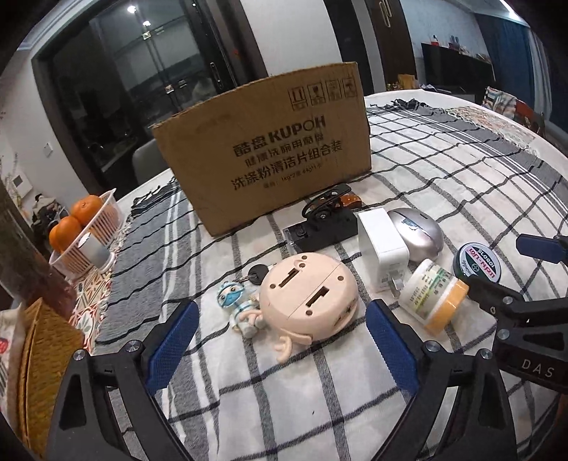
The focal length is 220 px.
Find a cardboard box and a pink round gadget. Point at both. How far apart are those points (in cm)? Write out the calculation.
Cardboard box: pixel (273, 141), depth ~ 20.3 cm
Pink round gadget: pixel (308, 293), depth ~ 13.8 cm
Offset in the image plane ~ 13.7 cm
Depth offset = 20.3 - 13.8 = 6.5 cm
Distance = sqrt(offset in the image plane**2 + depth offset**2) = sqrt(13.7**2 + 6.5**2) = 15.2 cm
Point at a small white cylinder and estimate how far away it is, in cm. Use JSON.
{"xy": [93, 250], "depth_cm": 28.2}
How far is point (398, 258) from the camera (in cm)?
12.9
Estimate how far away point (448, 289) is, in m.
0.10
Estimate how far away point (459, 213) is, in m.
0.18
